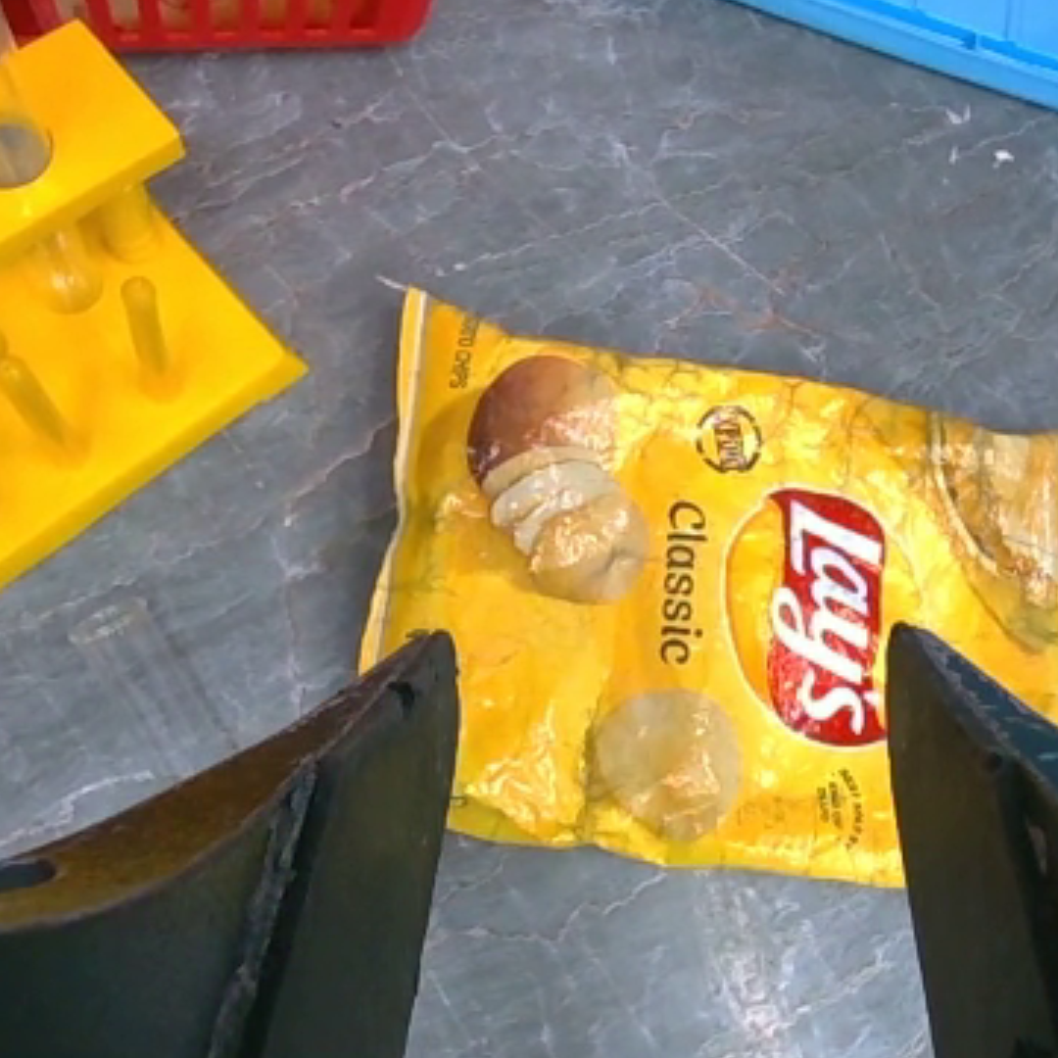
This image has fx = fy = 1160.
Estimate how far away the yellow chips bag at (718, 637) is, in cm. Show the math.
Real size ≈ 16.2 cm
Edges: (686, 862), (756, 374)
Size in the image = √((756 - 686)² + (862 - 374)²) = 493 px
Depth = focal length · real size / size in the image = 1160 · 16.2 / 493 = 38.1 cm
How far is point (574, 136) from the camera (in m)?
0.414
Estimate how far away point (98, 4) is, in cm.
33.7
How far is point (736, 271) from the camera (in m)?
0.419
